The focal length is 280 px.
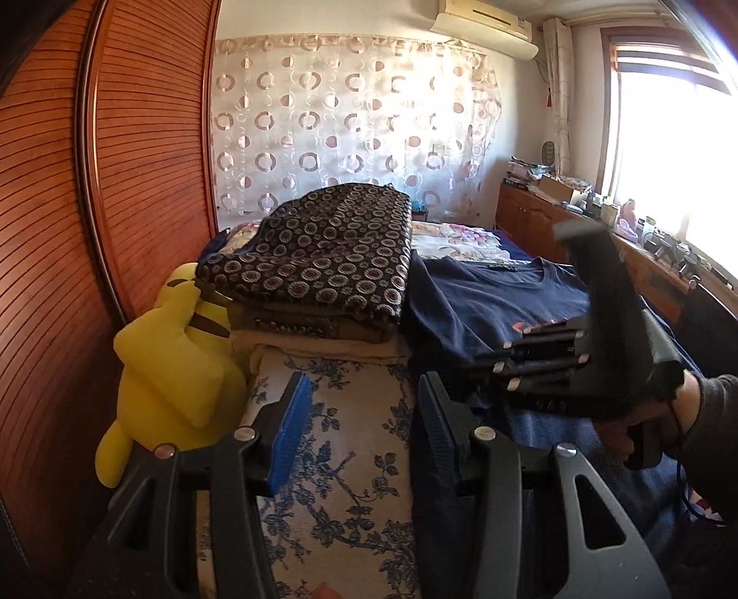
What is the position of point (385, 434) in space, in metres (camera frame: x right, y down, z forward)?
(0.014, 0.095, 0.195)

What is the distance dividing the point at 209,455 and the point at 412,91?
7.258 feet

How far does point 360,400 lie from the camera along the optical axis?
22.1 cm

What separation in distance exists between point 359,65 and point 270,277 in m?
2.036

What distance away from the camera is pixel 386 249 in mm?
272

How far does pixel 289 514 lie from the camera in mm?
138

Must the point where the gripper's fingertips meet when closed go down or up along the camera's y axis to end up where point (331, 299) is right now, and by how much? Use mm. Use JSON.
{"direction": "up", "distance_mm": 40}

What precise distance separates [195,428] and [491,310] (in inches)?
15.81

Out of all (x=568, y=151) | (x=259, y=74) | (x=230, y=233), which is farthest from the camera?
(x=568, y=151)

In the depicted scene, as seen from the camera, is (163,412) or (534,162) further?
(534,162)

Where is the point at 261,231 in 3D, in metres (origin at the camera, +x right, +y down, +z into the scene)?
(-0.124, -0.088, 0.313)

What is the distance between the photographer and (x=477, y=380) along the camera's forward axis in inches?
7.03

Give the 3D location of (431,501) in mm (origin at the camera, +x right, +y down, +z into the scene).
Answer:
(40, 121, 143)

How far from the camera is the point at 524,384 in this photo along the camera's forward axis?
14.1 cm

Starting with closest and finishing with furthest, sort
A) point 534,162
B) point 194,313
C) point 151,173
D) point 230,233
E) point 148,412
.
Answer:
1. point 148,412
2. point 194,313
3. point 151,173
4. point 230,233
5. point 534,162

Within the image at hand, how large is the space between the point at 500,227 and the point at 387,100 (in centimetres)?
137.6

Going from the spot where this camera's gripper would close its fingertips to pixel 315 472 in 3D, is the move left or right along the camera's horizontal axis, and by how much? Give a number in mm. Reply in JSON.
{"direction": "left", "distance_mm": 34}

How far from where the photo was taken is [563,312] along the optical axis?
1.103ft

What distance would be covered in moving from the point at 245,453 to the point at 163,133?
97.4 centimetres

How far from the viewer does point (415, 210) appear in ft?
6.300

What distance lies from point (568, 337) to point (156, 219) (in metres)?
0.950

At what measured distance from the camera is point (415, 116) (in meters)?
1.689

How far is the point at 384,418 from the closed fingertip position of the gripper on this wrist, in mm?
93

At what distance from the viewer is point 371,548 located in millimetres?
124

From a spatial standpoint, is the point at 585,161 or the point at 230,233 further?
the point at 585,161

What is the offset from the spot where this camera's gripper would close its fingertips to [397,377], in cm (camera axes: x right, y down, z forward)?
(2.7, 2.8, 11.1)

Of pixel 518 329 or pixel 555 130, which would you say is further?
pixel 555 130
